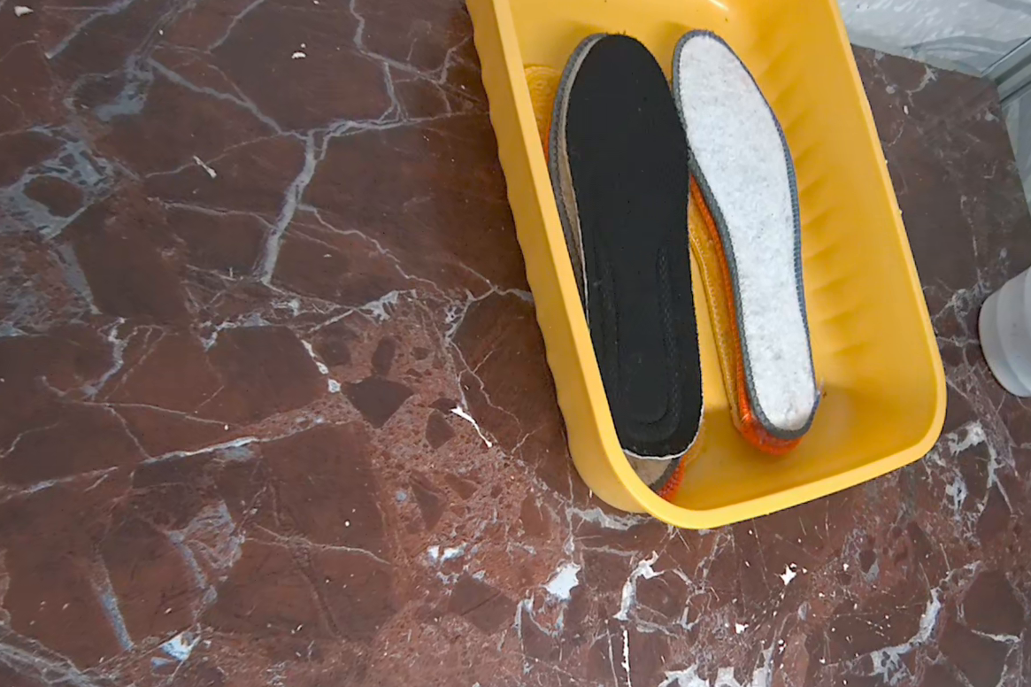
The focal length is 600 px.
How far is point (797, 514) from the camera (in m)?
0.395
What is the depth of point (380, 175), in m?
0.316
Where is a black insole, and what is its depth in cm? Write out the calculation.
Location: (627, 147)
Edges: (615, 36), (640, 455)
Apparent size = sqrt((640 - 615)**2 + (455 - 36)**2) = 420 px
Real size ~ 23.7 cm
Depth = focal length * real size / apparent size = 600 * 23.7 / 420 = 33.9 cm
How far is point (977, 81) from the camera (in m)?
0.599
